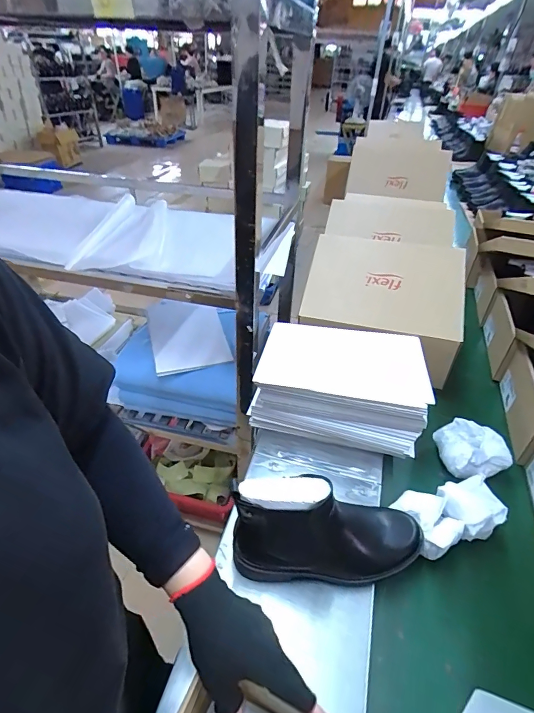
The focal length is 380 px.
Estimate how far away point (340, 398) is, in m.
0.717
